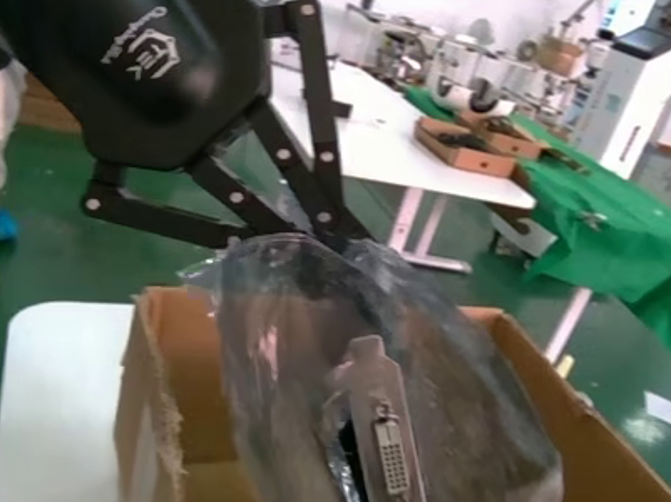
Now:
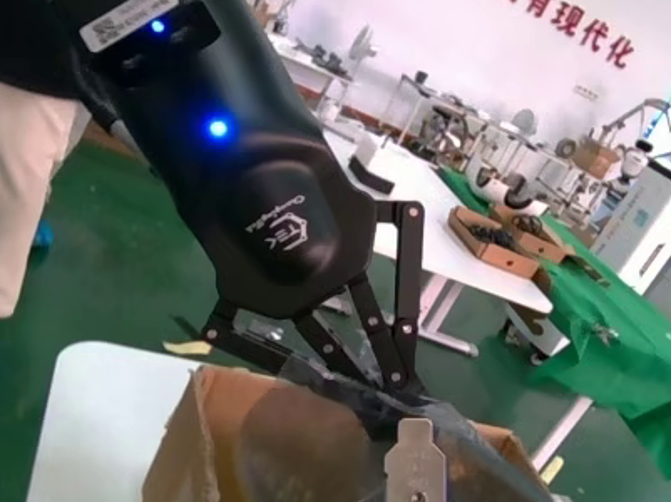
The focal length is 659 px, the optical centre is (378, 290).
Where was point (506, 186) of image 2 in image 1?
[468, 91]
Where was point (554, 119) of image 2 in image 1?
[511, 24]
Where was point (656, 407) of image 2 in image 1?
[656, 286]
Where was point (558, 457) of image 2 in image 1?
[566, 355]
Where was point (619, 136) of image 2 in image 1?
[580, 29]
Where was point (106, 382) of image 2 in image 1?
[66, 340]
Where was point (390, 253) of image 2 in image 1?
[358, 174]
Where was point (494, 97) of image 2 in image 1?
[445, 12]
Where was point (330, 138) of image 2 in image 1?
[279, 72]
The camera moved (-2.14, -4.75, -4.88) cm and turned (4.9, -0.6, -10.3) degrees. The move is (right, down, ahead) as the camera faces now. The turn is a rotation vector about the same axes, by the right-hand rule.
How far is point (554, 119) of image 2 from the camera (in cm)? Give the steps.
Same point in image 1: (511, 24)
Lens distortion: small
Corrected for the turn = (511, 24) rotated by (-4.9, 0.6, 10.3) degrees = (554, 114)
Shift in y = 114 - 119 = -5 px, too small to triangulate
Depth ≈ 661.9 cm
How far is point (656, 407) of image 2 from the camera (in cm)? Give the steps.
Same point in image 1: (656, 286)
Lens distortion: small
Corrected for the turn = (656, 286) rotated by (-4.9, 0.6, 10.3) degrees = (657, 393)
Shift in y = 393 - 407 = -14 px
Pixels from centre = 393 - 290 = 103 px
Depth = (focal length * move down - pixels from centre * move ahead) / shift = (659 * (-4.75) - 103 * (-4.88)) / (-14) = (-3130.25 - (-502.64)) / (-14) = -2627.61 / (-14) = 187.7 cm
